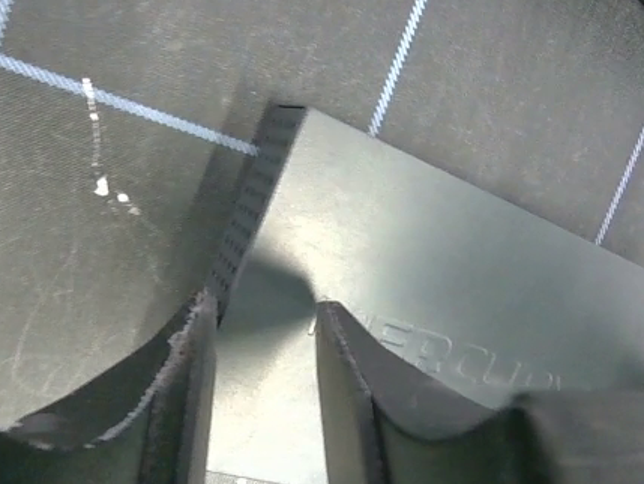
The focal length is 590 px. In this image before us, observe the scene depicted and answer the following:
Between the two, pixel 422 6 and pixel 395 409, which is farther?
pixel 422 6

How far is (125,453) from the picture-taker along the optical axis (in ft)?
0.197

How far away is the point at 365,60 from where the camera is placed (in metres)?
0.173

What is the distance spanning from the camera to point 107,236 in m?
0.155

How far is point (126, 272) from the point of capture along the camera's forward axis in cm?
16.0

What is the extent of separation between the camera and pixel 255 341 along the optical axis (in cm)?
15.9

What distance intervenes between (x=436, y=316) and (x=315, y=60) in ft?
0.267

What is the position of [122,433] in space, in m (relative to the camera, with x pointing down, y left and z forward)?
(0.022, 0.023, 0.065)

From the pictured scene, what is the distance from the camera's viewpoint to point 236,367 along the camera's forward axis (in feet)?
0.526

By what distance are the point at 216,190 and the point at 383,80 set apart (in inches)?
2.33

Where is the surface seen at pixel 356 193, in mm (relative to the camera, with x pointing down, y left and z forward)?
(-13, -9, 157)

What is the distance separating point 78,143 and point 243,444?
9.6cm

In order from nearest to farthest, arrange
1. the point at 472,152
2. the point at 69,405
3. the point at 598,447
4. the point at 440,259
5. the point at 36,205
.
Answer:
the point at 598,447
the point at 69,405
the point at 36,205
the point at 440,259
the point at 472,152

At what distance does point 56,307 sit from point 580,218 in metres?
0.179

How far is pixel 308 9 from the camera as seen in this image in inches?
6.40

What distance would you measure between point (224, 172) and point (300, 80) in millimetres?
34

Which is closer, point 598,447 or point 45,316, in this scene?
point 598,447

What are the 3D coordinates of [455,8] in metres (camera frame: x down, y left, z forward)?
(-0.070, -0.040, 0.180)

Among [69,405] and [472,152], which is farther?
[472,152]

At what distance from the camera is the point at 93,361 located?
162 millimetres

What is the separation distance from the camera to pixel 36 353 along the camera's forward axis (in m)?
0.155

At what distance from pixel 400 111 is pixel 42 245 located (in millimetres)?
109

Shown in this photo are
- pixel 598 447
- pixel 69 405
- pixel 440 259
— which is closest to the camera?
pixel 598 447
